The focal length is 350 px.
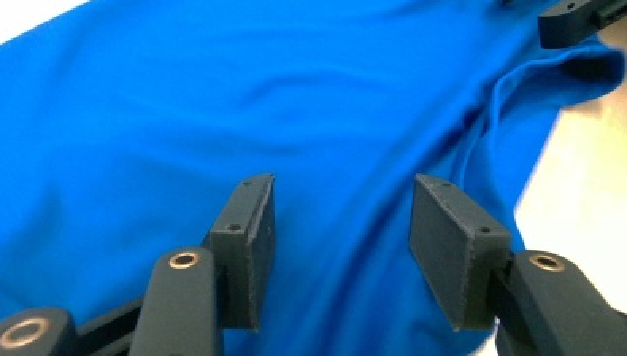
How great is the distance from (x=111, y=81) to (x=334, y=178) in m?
0.10

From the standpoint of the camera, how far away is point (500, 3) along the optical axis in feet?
0.65

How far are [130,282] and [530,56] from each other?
0.20m

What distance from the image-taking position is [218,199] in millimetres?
108

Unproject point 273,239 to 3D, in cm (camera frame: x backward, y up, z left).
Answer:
(-9.7, -1.7, 1.1)

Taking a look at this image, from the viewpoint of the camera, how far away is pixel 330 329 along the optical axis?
0.09m

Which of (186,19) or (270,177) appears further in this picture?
(186,19)

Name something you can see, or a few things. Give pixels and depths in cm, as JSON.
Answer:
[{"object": "blue cloth", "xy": [216, 124], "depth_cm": 13.9}]

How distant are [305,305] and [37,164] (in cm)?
10.9

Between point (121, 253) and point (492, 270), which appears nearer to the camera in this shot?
point (492, 270)

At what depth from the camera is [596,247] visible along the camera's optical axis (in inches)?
5.01

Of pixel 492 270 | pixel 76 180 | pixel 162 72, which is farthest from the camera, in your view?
pixel 162 72

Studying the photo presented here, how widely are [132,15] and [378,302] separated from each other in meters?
0.17

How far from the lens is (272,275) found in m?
0.10

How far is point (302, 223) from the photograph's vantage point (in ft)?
0.36

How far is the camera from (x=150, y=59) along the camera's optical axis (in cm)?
15.5

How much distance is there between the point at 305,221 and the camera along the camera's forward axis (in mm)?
111

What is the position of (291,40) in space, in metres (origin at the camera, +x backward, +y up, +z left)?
(-0.169, 0.067, 0.011)
